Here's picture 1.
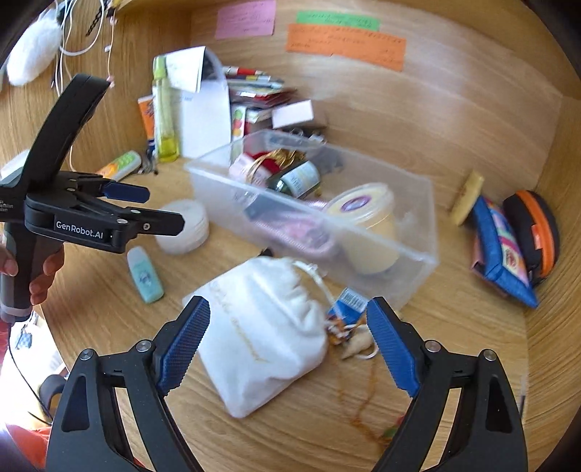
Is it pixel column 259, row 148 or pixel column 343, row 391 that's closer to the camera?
Pixel column 343, row 391

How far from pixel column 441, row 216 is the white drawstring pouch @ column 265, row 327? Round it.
0.36 meters

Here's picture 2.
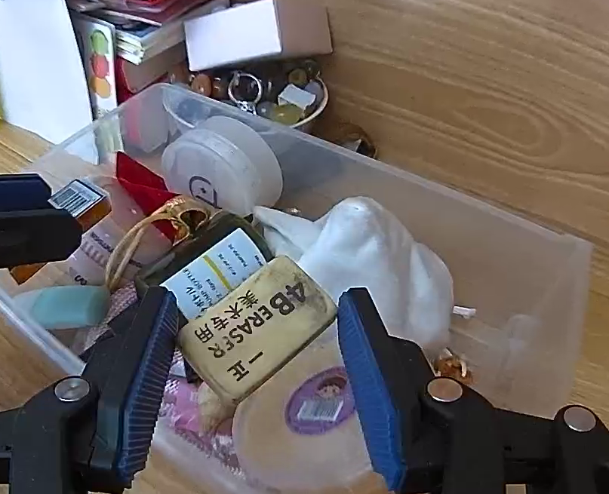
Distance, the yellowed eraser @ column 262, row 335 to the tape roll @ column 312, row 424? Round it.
0.04 meters

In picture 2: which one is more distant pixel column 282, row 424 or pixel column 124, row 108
Pixel column 124, row 108

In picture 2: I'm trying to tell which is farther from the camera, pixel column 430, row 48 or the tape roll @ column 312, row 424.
Pixel column 430, row 48

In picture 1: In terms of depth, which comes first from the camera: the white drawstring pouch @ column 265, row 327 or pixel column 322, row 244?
The white drawstring pouch @ column 265, row 327

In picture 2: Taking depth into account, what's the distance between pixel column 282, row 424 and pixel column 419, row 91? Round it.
0.24 meters

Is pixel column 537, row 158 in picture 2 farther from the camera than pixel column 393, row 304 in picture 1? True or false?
True

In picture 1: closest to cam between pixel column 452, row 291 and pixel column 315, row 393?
Pixel column 315, row 393

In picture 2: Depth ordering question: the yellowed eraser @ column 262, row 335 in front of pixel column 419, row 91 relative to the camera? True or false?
True

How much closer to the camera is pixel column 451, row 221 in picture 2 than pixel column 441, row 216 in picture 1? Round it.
0.11 meters

